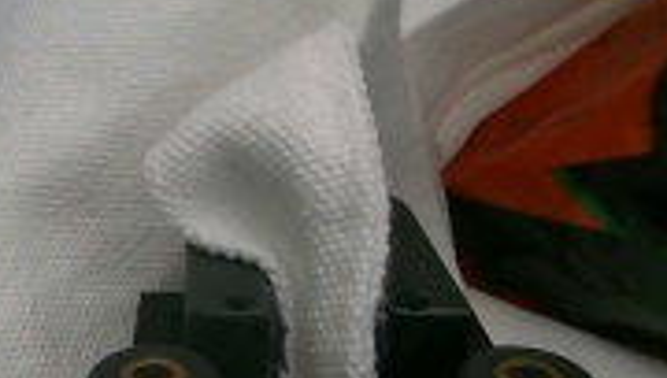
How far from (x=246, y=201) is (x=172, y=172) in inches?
0.43

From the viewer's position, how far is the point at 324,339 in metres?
0.09

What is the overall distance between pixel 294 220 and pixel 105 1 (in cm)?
5.9

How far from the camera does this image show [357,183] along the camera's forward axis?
8.8 centimetres

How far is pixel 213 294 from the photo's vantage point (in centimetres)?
8.5

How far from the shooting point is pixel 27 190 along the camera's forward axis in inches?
4.30

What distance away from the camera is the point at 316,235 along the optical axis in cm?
8.8

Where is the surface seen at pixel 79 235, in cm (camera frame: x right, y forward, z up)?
(-3.6, 10.9, -0.7)

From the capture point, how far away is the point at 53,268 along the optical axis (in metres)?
0.11

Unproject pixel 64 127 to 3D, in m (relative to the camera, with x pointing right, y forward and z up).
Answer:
(-0.039, 0.113, 0.009)

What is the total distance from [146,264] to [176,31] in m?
0.04

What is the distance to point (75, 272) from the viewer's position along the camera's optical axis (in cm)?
10.8

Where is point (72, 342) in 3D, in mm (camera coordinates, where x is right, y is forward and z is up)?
(-36, 105, -21)

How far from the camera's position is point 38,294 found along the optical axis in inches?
4.17

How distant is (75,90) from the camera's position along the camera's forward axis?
117 mm
